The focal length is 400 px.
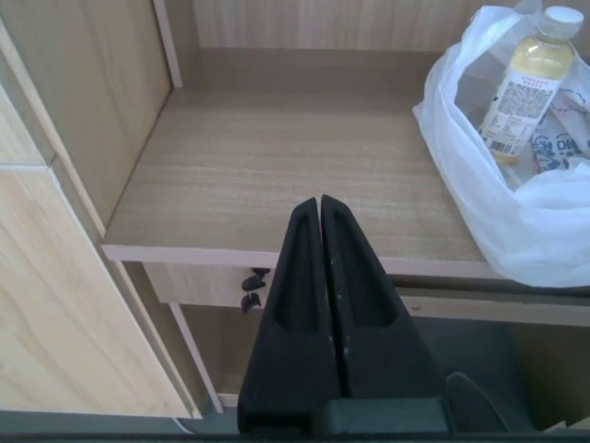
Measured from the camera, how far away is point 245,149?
537 millimetres

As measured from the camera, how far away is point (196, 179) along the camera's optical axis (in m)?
0.497

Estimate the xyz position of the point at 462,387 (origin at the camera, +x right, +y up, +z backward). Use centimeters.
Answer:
(43.1, -42.5, -104.7)

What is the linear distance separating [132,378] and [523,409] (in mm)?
929

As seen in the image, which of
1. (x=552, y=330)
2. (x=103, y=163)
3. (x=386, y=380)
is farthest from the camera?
(x=552, y=330)

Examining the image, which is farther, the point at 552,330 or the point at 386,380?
the point at 552,330

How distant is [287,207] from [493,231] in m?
0.213

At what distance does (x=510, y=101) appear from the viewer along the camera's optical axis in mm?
479

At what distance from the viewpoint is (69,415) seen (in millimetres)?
945

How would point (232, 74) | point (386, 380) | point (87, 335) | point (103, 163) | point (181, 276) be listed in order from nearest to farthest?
point (386, 380)
point (103, 163)
point (181, 276)
point (87, 335)
point (232, 74)

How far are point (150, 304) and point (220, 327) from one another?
0.322m

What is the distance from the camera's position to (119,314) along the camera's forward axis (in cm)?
54.0

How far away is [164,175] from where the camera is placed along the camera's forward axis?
1.635ft

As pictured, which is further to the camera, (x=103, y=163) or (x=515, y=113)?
(x=515, y=113)

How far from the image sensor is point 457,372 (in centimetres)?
107.0

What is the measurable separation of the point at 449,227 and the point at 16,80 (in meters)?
0.432

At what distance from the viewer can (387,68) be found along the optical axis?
687mm

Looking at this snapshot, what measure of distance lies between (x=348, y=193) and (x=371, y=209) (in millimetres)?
35

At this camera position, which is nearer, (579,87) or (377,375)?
(377,375)

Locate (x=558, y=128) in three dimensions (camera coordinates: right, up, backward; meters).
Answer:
(0.354, 0.124, -0.558)

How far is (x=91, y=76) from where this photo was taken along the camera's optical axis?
395mm

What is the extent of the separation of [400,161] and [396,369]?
0.489 metres

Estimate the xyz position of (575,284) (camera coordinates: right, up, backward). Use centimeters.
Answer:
(27.2, -6.1, -40.0)
